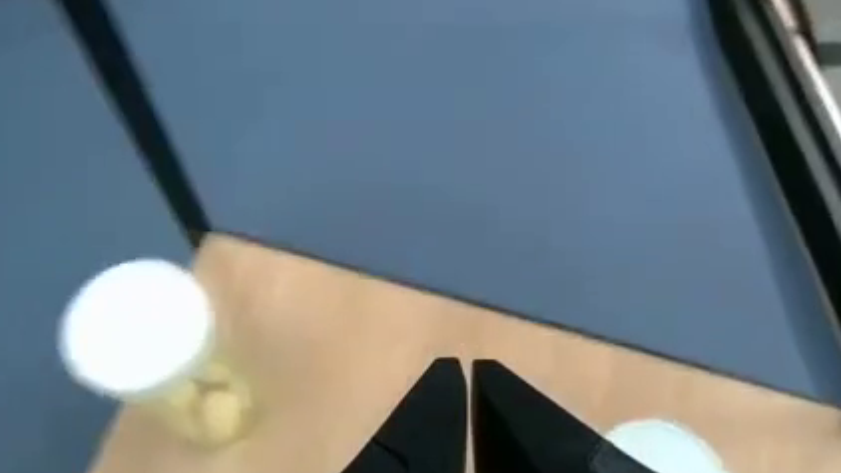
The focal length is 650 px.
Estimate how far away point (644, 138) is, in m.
0.269
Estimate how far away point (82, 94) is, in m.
0.265
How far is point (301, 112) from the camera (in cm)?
26.5
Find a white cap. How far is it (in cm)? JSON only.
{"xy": [136, 326], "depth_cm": 11.9}
